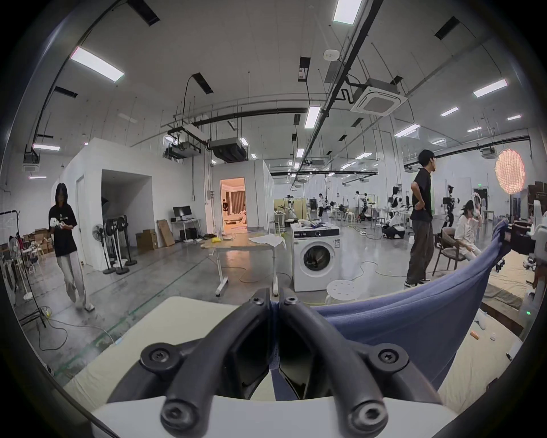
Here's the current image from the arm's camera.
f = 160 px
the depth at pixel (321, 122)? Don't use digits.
four hundred twenty-nine centimetres
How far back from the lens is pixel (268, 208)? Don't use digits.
seven hundred sixteen centimetres
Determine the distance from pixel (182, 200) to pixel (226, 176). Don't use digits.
two hundred sixteen centimetres
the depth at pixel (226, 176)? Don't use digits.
six hundred sixty-nine centimetres
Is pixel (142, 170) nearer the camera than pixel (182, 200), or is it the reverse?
pixel (142, 170)
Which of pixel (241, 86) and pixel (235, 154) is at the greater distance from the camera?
pixel (235, 154)
